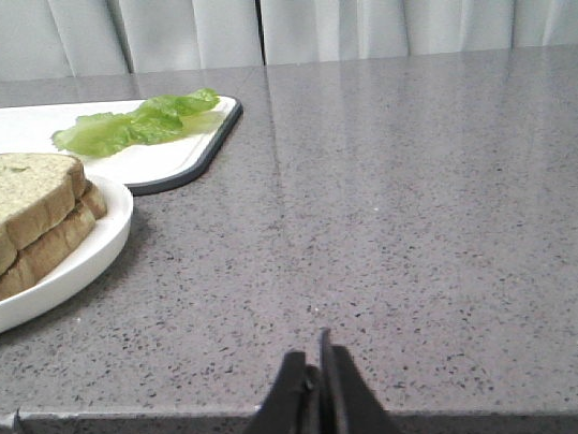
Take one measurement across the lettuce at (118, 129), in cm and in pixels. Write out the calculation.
Physical size ~ 14.2 cm
Opposite edges: (54, 145), (215, 105)
Size in pixels = sqrt((215 - 54)**2 + (145 - 105)**2) = 166 px
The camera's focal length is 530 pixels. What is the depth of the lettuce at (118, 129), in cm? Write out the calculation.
Depth = focal length * physical size / size in pixels = 530 * 14.2 / 166 = 45.3 cm
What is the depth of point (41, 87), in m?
0.73
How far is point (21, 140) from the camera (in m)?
0.50
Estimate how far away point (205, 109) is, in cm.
48.8
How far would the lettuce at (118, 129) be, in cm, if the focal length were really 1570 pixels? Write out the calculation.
Depth = focal length * physical size / size in pixels = 1570 * 14.2 / 166 = 134.3 cm
